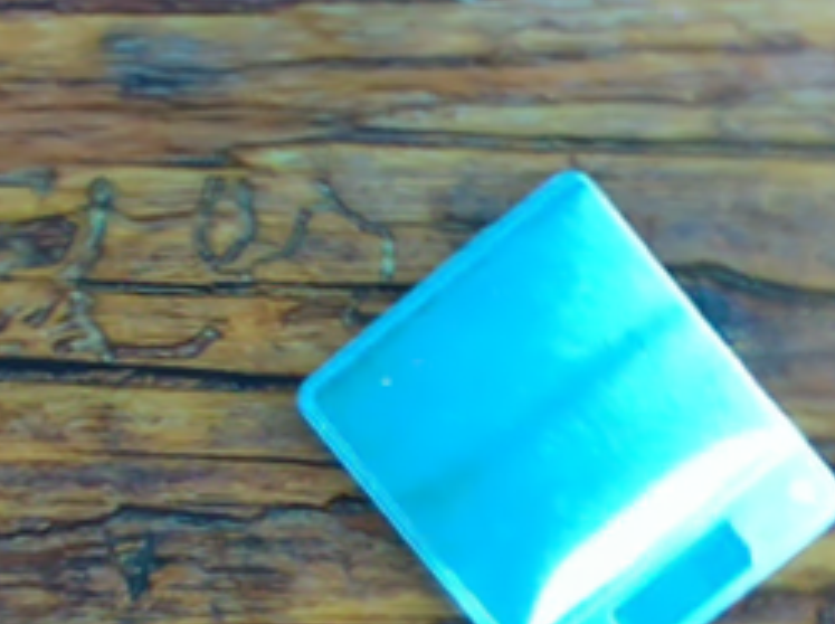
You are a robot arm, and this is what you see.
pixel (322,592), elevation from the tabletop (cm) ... 0.0
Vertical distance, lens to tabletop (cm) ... 43.7
